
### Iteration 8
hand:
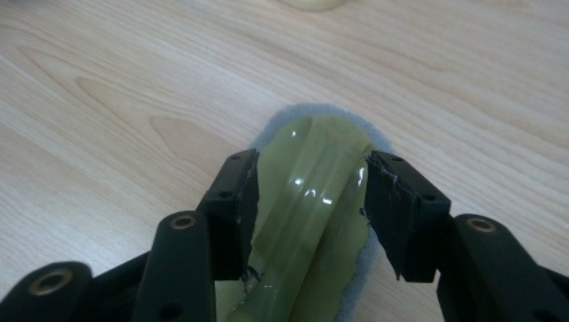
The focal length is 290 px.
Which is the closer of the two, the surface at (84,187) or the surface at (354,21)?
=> surface at (84,187)
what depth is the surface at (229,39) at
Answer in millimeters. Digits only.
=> 202
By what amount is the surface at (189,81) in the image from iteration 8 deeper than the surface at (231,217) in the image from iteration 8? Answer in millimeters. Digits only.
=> 116

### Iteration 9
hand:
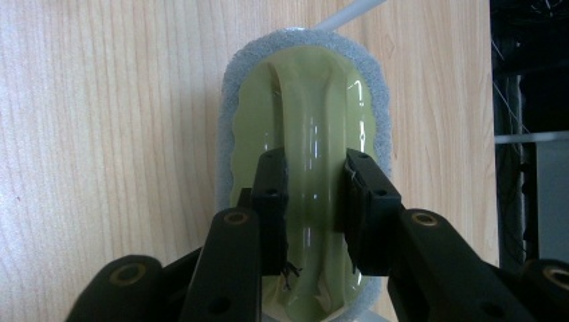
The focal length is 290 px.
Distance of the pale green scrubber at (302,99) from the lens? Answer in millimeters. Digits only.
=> 94
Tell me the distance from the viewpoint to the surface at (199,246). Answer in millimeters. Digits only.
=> 176
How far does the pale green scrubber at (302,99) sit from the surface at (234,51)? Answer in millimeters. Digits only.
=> 113
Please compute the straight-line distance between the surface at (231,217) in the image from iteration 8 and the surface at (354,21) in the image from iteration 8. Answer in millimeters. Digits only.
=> 193
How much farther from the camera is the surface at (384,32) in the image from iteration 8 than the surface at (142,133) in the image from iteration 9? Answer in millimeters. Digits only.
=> 49
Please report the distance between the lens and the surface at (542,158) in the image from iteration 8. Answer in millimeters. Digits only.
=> 180
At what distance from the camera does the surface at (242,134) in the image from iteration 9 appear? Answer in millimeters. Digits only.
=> 108
